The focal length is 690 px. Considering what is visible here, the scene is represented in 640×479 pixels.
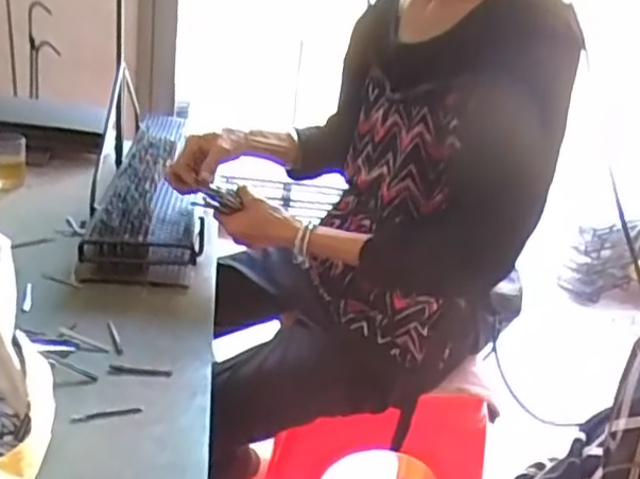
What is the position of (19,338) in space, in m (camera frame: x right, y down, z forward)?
(-0.325, 0.108, 0.727)

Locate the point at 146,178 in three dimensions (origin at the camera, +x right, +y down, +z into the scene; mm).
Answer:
(-276, -97, 1080)

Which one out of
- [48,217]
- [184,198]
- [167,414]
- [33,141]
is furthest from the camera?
[33,141]

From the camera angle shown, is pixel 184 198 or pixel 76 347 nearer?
pixel 76 347

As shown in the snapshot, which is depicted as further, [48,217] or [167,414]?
[48,217]

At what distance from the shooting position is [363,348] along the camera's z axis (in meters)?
0.911

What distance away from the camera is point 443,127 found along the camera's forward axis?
2.927 feet

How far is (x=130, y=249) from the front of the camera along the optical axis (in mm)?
910

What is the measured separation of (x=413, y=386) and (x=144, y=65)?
70.36 inches

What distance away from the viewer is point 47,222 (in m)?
1.091

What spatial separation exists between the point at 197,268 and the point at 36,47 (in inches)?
48.46

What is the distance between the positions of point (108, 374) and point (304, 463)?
384 mm

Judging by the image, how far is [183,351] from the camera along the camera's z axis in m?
0.774

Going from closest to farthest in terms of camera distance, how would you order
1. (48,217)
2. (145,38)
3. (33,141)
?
(48,217)
(33,141)
(145,38)

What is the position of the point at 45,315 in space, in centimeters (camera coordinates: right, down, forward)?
(-33.2, 9.2, 81.1)

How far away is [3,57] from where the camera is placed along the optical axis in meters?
1.835

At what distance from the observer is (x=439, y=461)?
1.079 metres

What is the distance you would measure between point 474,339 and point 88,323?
1.835 feet

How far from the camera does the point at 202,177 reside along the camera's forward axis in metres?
0.985

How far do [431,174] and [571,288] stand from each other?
203.8 centimetres

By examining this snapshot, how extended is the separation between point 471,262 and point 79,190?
68.1cm

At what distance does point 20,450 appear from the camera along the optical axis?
53.7 centimetres

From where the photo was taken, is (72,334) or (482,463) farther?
(482,463)
